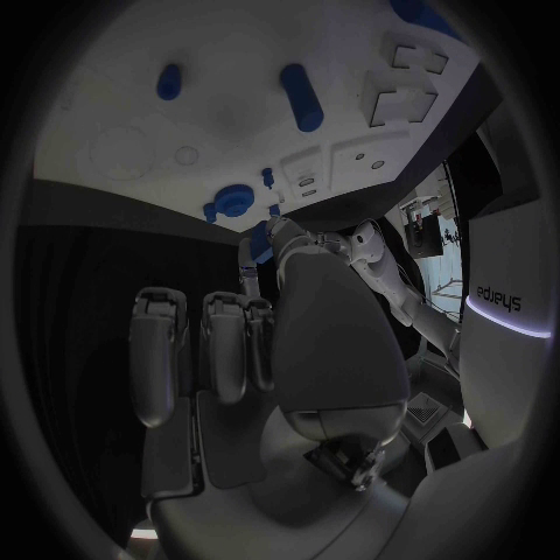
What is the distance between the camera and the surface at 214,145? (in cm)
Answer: 12.2 cm
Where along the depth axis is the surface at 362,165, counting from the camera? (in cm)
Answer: 19.4 cm
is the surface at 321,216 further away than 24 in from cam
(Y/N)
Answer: N
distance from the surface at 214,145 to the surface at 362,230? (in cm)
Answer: 36.7 cm
